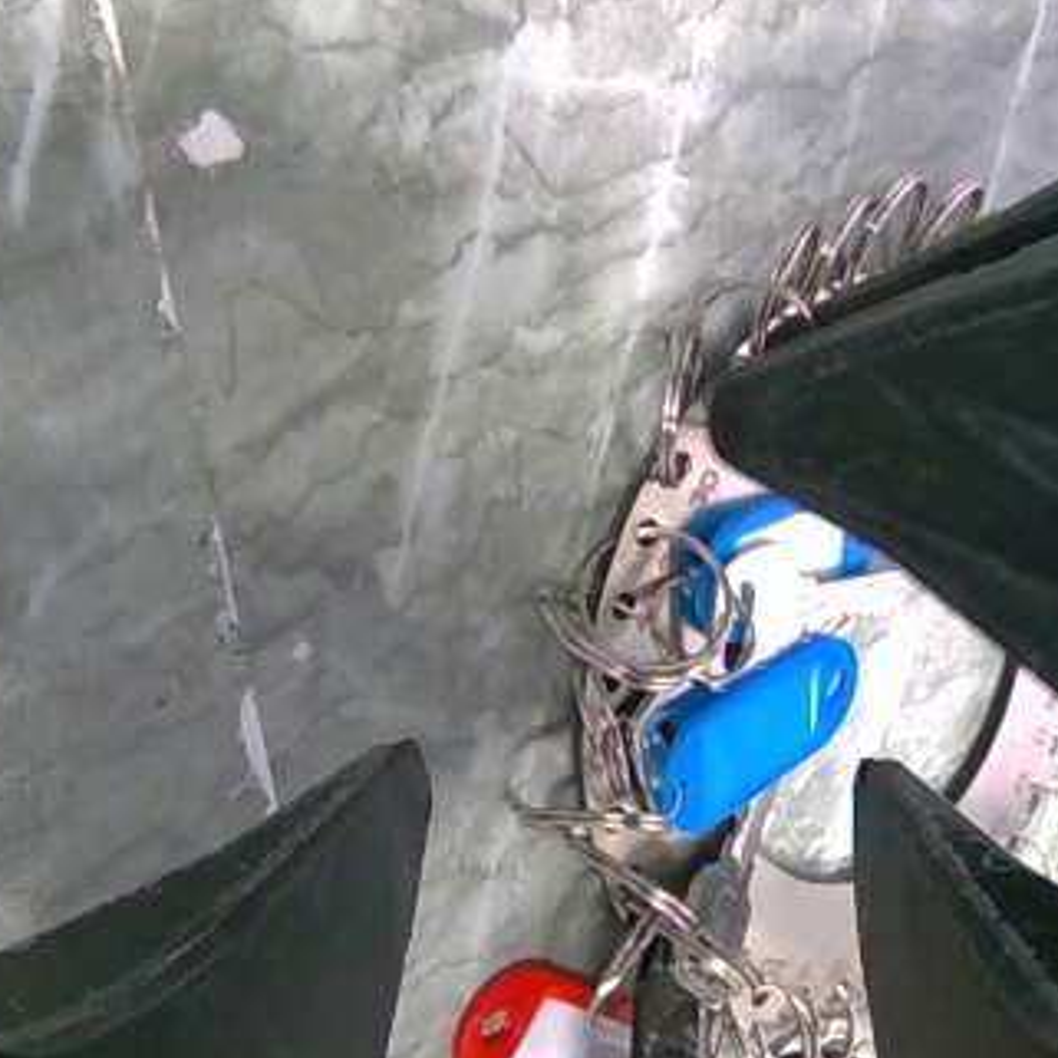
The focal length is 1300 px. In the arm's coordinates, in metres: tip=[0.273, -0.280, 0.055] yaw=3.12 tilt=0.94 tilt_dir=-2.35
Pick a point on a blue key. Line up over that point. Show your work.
Blue key: pixel (730, 746)
Where the gripper would land: (434, 693)
Gap right in the image ≈ 0.045 m
Gap up in the image ≈ -0.015 m
Image right, in the arm's axes = (cos(yaw), sin(yaw)) = (cos(3.12), sin(3.12)) = (-1.000, 0.022)
Image up, in the arm's axes = (-sin(yaw), cos(yaw)) = (-0.022, -1.000)
Move = gap right × image right + gap up × image up = 0.045 × (-1.000, 0.022) + (-0.015) × (-0.022, -1.000) = (-0.045, 0.016) m
New position = tip + move = (0.273, -0.280) + (-0.045, 0.016) = (0.228, -0.264) m
Length of the move = √((-0.045)² + 0.016²) = 0.048 m
Already lined up (within 0.02 m)? 0.048 ≥ 0.02, so no
